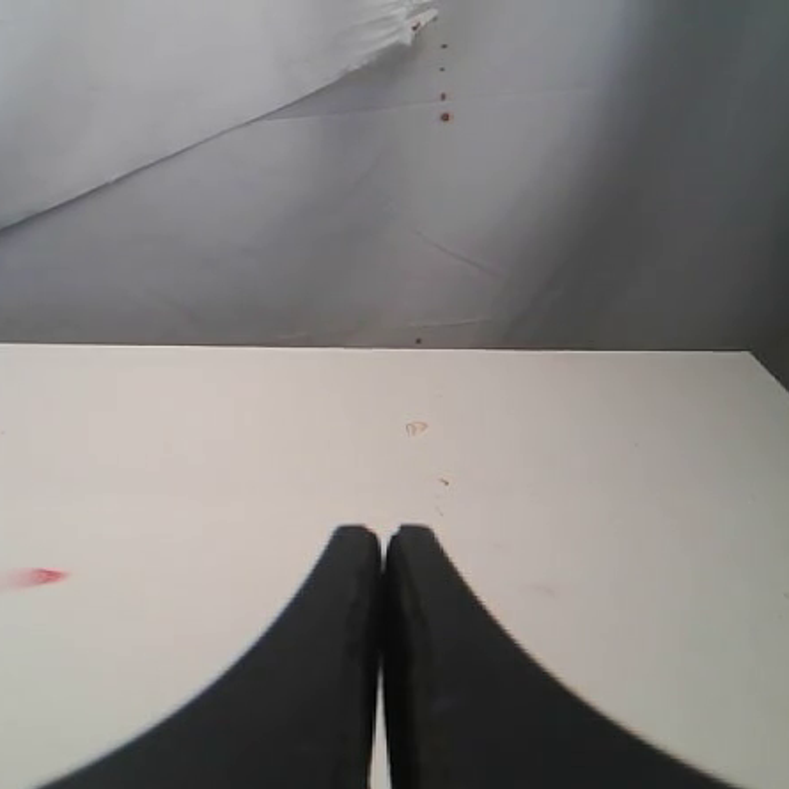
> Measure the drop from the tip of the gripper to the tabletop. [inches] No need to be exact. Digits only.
8
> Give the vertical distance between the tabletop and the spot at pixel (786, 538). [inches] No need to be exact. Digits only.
0
